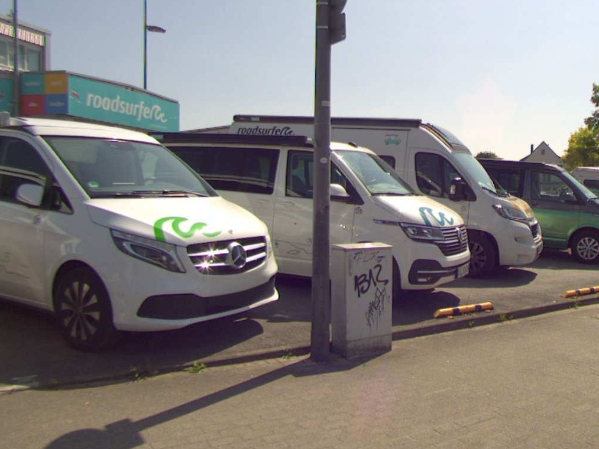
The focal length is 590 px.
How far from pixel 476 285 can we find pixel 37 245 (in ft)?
19.0

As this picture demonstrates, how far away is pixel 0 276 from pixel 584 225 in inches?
396

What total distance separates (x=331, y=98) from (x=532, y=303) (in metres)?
3.97

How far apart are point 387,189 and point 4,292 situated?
406 centimetres

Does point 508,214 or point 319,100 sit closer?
point 319,100

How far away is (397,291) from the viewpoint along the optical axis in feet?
22.6

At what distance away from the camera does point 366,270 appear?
5.43 metres

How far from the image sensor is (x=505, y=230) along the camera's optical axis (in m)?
8.96

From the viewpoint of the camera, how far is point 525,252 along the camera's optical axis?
8.97 metres

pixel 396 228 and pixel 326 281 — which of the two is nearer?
pixel 326 281

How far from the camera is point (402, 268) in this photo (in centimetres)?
672

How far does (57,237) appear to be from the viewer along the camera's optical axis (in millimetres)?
5356

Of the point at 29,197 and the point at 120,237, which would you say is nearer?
the point at 120,237

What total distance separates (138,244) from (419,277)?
321 centimetres

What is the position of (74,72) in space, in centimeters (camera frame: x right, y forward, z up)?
(-738, 2085, 490)

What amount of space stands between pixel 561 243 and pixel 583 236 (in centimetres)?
48

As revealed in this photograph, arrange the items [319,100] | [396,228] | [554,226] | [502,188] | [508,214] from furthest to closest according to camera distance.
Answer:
1. [554,226]
2. [502,188]
3. [508,214]
4. [396,228]
5. [319,100]

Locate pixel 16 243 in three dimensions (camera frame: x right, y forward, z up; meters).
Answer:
(-2.47, 5.66, -0.15)

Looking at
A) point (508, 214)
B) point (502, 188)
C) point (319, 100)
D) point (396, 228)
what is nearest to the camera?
point (319, 100)

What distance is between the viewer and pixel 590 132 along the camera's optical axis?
5013 centimetres

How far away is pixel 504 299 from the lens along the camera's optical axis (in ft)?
24.6

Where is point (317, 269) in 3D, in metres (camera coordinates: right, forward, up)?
(0.17, 5.22, -0.38)

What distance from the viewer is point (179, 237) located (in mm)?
5090
